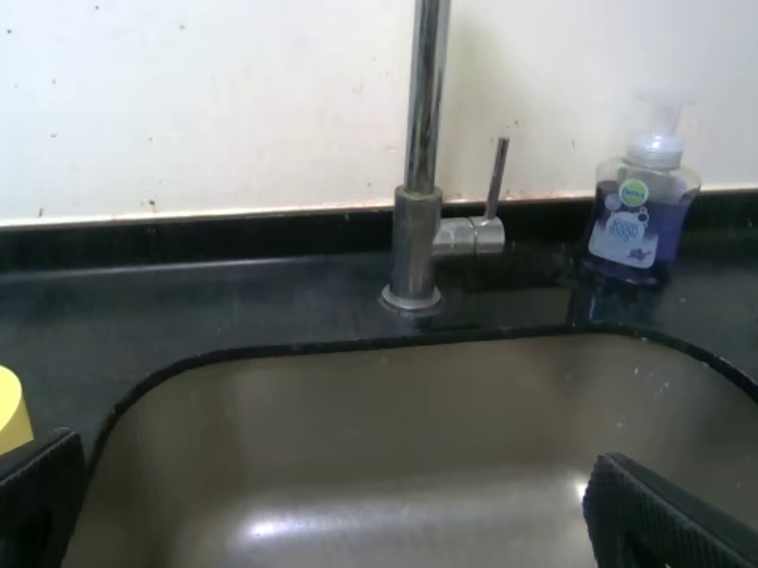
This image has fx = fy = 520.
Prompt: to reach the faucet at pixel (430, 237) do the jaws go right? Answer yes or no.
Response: Yes.

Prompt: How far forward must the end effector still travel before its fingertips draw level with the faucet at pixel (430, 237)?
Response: 12.4 inches.

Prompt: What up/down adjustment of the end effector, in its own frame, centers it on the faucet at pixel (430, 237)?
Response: Down by 3.3 inches.

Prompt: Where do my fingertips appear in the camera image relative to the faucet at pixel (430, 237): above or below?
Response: Below.

